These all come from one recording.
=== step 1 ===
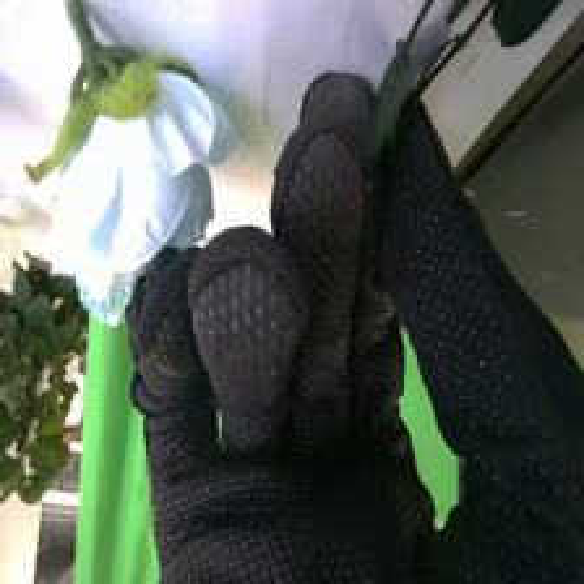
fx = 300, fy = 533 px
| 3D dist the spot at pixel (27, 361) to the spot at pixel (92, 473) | 5.3 feet |
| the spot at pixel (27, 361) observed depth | 7.1 feet |
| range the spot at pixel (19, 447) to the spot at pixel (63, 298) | 2.2 feet |
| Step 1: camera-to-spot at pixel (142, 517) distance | 3.6 feet |
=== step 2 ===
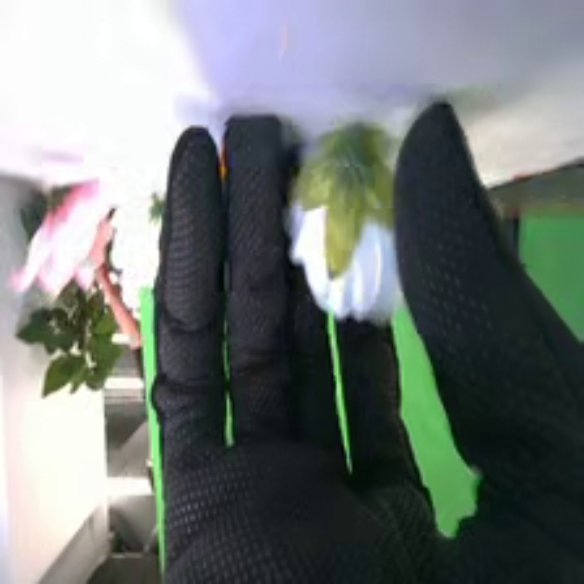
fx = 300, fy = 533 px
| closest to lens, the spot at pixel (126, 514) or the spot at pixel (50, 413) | The spot at pixel (50, 413) |
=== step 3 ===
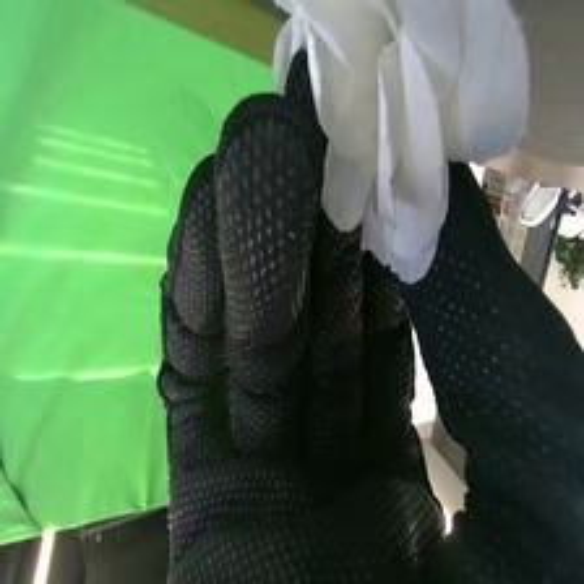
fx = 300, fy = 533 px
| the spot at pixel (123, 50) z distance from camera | 3.0 feet |
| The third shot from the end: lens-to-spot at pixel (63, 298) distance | 7.4 feet |
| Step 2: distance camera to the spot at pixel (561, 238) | 4.0 feet |
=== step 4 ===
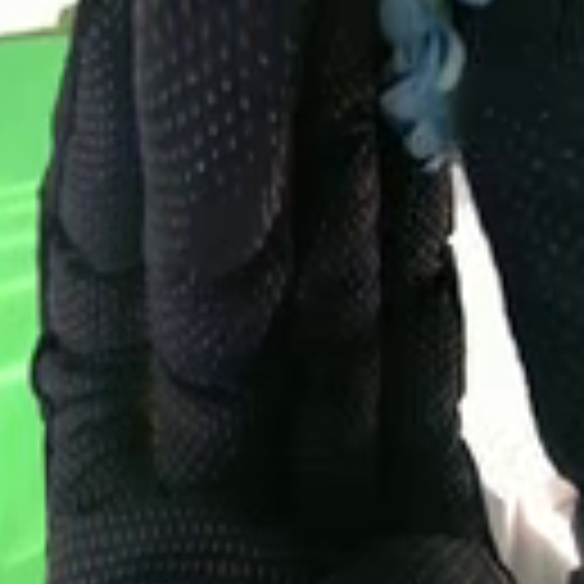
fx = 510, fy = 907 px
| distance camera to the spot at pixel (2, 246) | 3.5 feet |
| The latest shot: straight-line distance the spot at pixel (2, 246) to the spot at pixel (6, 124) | 0.5 feet |
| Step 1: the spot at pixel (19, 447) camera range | 7.0 feet |
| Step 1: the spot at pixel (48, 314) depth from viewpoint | 6.9 feet |
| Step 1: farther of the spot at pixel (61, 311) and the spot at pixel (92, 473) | The spot at pixel (61, 311) |
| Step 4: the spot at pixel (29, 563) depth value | 3.8 feet |
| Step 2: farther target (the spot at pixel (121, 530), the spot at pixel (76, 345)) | The spot at pixel (121, 530) |
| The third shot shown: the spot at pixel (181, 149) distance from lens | 3.4 feet |
